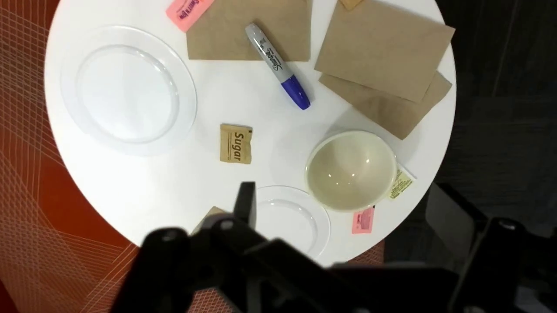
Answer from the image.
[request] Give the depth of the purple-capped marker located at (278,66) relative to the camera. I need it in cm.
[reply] 43.3 centimeters
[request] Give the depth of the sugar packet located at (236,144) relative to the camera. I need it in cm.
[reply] 49.3 centimeters
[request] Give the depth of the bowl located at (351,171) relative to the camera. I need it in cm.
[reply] 51.5 centimeters
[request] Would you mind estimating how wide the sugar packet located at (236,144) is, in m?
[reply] 0.046 meters
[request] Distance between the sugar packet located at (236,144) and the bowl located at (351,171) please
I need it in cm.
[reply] 19.0 centimeters
